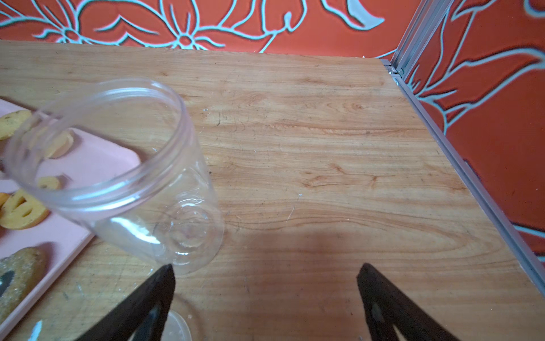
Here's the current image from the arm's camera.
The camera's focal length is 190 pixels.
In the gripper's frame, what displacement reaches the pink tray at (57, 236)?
Left by 17.8 centimeters, down by 3.4 centimeters and forward by 5.5 centimeters.
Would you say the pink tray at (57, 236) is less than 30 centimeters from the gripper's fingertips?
Yes.
